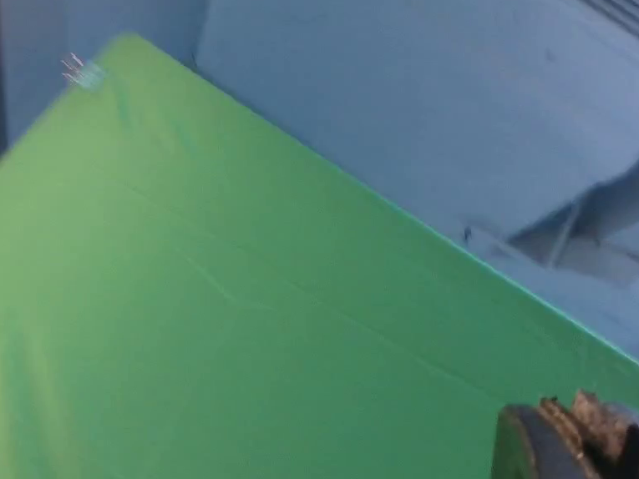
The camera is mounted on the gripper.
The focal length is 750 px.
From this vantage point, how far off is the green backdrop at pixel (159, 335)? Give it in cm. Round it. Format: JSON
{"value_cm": 48}
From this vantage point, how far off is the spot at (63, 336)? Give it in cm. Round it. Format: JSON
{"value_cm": 45}
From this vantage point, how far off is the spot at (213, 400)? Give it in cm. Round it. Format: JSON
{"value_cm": 47}
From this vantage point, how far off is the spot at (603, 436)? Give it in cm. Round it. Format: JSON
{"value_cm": 10}
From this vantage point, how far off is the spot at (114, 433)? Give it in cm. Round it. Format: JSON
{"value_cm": 43}
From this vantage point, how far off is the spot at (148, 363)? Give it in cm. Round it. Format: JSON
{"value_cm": 46}
